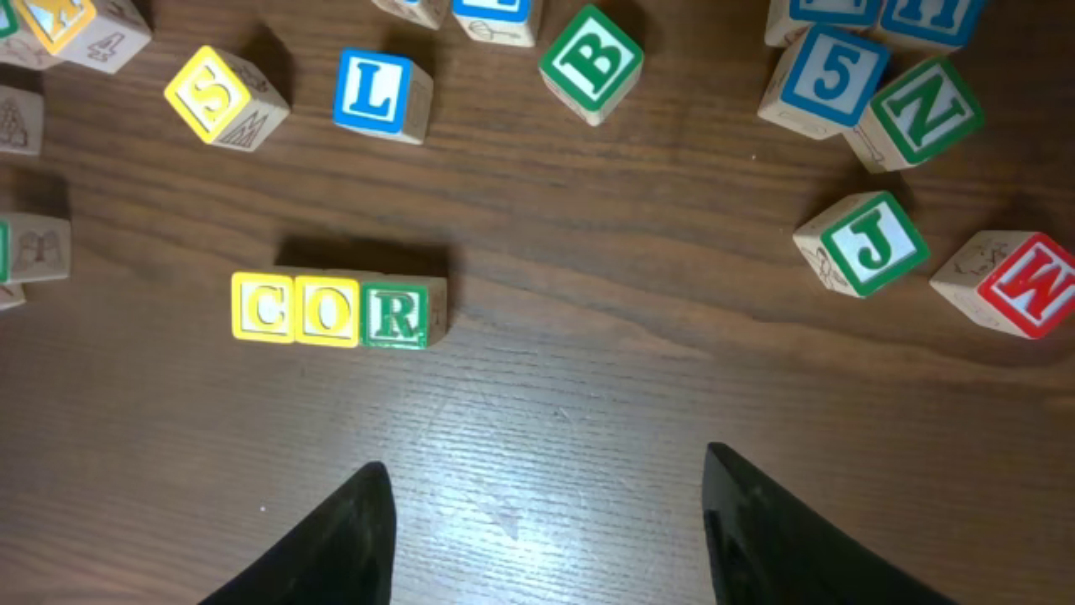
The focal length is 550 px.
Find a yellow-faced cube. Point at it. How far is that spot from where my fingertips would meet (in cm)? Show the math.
Where the fingertips would meet: pixel (530, 500), depth ≈ 9.5 cm
Yellow-faced cube: pixel (222, 94), depth ≈ 22.7 cm
Forward = object depth − fingertip depth = 22.7 − 9.5 = 13.2 cm
Right of the fingertips ≈ -13.0 cm
Down from the fingertips ≈ -12.1 cm
Total distance = √(forward² + right² + down²) = √(13.2² + (-13.0)² + (-12.1)²) = 22.1 cm
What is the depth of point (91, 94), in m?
0.267
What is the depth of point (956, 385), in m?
0.233
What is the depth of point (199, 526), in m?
0.294
